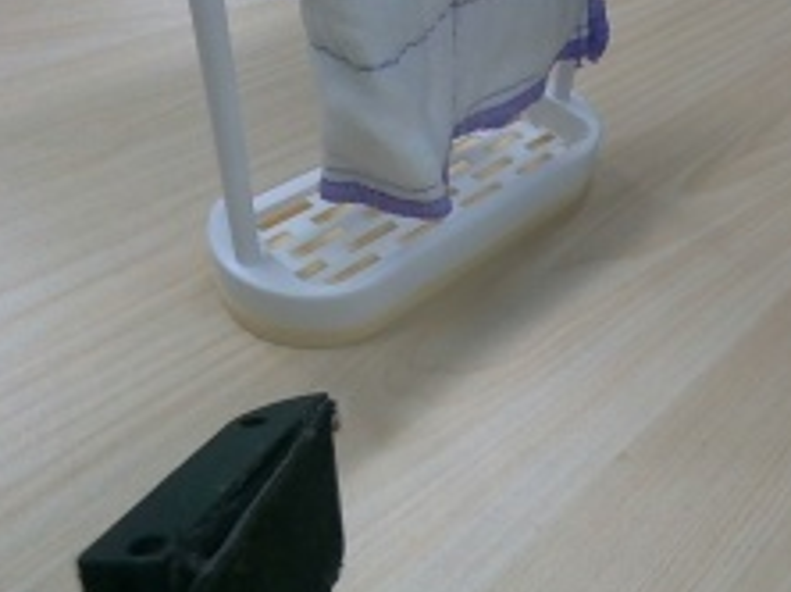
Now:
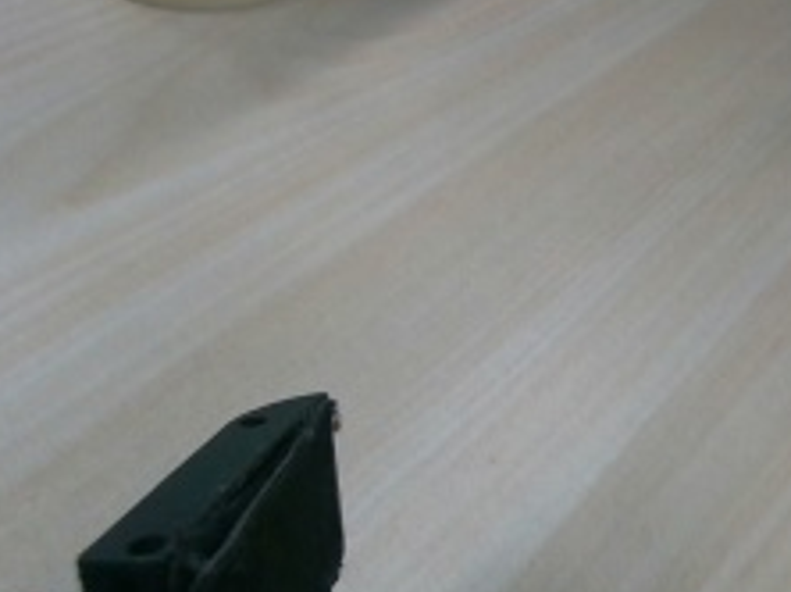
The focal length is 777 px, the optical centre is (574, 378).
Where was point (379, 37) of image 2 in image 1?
[472, 371]
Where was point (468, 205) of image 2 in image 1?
[553, 564]
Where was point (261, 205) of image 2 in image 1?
[376, 569]
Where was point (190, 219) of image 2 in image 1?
hidden
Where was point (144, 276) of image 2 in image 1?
out of view
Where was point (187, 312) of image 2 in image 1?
out of view
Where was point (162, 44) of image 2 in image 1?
[288, 387]
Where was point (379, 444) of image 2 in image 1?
out of view
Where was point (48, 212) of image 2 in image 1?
hidden
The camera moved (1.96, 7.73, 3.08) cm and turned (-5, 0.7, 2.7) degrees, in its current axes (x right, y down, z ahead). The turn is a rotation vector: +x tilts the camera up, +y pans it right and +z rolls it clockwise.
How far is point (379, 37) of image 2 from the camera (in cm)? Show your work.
Match in image 1: (472, 371)
Lens distortion: small
Corrected for the turn = (472, 371) rotated by (5, -0.7, -2.7) degrees = (460, 308)
Parallax in y = 308 − 37 = 271 px
Pixels from centre = 308 − 378 = -70 px
Depth = (focal length × move down − pixels from centre × move ahead) ÷ parallax = (777 × 7.73 − (-70) × 3.08) ÷ 271 = (6006.21 − (-215.6)) ÷ 271 = 6221.81 ÷ 271 = 23.0 cm
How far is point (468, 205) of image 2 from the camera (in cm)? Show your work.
Match in image 1: (553, 564)
Lens distortion: small
Corrected for the turn = (553, 564) rotated by (5, -0.7, -2.7) degrees = (551, 495)
Parallax in y = 495 − 205 = 290 px
Pixels from centre = 495 − 378 = 117 px
Depth = (focal length × move down − pixels from centre × move ahead) ÷ parallax = (777 × 7.73 − 117 × 3.08) ÷ 290 = (6006.21 − 360.36) ÷ 290 = 5645.85 ÷ 290 = 19.5 cm
